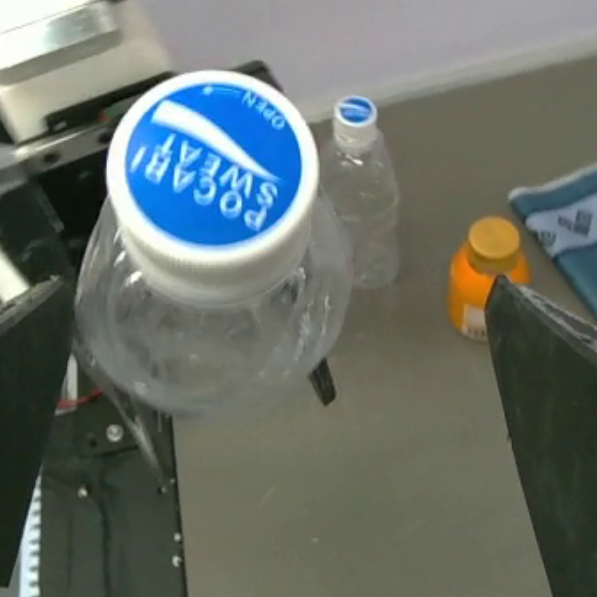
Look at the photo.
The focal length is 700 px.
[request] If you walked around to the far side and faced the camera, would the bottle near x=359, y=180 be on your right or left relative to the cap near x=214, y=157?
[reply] Left.
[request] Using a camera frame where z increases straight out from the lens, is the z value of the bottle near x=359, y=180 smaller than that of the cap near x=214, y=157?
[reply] No.
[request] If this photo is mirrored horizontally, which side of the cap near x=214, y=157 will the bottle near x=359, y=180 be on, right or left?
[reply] Left.
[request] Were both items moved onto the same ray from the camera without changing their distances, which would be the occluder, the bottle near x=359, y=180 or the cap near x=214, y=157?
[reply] The cap.
